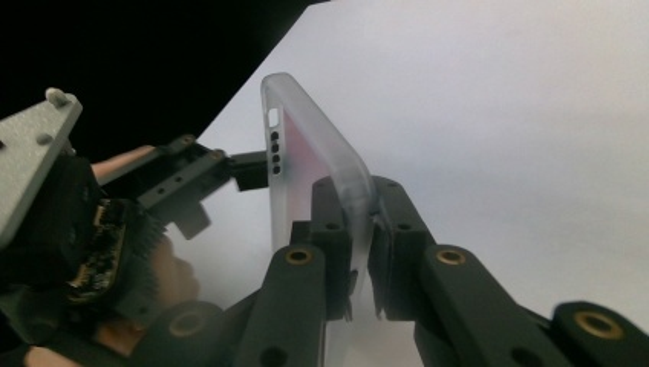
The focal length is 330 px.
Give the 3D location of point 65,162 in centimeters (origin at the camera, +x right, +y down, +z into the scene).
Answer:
(-10.9, -0.8, 13.9)

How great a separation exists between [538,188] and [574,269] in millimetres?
52

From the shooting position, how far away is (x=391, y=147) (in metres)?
0.284

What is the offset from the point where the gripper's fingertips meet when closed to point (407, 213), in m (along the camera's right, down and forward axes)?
(0.012, 0.001, -0.031)

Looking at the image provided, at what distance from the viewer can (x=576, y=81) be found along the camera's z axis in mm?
226

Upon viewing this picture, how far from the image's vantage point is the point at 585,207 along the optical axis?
0.604ft

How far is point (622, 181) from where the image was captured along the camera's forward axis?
181 mm

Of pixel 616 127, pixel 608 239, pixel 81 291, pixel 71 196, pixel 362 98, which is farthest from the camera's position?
pixel 362 98

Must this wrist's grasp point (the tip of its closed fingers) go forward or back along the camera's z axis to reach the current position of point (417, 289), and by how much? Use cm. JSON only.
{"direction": "back", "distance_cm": 3.7}

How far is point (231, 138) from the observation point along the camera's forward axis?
0.441 metres

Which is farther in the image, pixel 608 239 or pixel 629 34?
pixel 629 34

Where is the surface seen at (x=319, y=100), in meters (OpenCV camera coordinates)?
(-0.006, -0.095, 0.381)

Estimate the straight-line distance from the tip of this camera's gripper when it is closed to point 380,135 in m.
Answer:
0.197

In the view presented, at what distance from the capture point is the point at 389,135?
292 millimetres

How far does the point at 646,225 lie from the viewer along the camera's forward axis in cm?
16.6

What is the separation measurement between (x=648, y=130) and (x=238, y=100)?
0.445m

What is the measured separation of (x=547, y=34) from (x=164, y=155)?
294 mm

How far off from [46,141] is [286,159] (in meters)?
0.098

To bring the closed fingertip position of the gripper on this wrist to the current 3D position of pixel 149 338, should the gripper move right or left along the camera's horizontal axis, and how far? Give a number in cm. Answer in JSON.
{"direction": "left", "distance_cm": 3.6}

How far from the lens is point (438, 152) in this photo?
0.839ft

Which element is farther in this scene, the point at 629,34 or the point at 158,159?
the point at 629,34

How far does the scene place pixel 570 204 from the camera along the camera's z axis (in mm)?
189

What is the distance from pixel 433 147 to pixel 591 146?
0.097 m

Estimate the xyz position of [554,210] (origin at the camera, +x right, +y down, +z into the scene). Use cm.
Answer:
(13.4, 1.6, 19.2)

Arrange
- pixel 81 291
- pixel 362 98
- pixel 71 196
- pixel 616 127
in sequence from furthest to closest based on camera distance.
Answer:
pixel 362 98
pixel 616 127
pixel 71 196
pixel 81 291

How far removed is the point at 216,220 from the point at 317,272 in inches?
12.43

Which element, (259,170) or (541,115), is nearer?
(259,170)
